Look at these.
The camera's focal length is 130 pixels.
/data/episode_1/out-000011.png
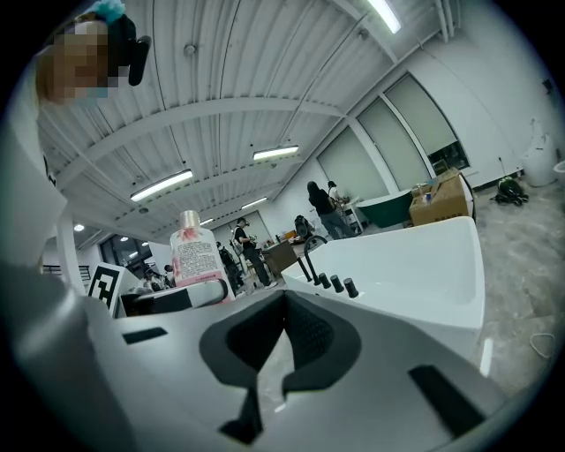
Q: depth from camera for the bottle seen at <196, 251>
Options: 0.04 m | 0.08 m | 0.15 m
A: 0.15 m
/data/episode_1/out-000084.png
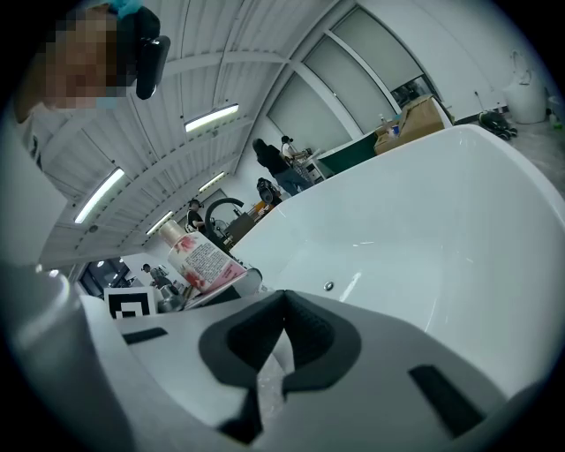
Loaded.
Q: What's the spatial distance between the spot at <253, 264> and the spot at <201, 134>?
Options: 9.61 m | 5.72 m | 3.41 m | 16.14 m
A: 3.41 m
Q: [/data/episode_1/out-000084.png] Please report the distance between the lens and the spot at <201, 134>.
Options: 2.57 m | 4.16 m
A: 2.57 m
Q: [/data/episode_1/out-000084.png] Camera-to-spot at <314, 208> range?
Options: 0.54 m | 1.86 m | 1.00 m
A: 1.00 m
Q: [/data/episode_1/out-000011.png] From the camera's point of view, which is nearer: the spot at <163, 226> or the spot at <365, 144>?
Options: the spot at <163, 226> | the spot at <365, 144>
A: the spot at <365, 144>
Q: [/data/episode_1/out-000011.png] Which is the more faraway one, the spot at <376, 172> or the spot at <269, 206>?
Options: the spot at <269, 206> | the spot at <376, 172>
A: the spot at <269, 206>
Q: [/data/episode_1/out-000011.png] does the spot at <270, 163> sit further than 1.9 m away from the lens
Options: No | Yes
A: Yes
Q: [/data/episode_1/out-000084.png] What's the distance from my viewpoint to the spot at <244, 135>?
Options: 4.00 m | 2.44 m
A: 4.00 m
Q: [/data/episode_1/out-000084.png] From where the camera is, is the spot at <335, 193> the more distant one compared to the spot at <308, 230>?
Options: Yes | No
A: No
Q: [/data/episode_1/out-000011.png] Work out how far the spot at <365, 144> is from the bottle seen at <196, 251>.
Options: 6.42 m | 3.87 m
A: 3.87 m
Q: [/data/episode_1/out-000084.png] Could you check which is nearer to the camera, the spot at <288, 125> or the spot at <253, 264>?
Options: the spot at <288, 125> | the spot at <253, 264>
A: the spot at <253, 264>
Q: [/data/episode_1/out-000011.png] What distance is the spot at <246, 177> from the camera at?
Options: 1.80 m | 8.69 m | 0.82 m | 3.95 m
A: 3.95 m
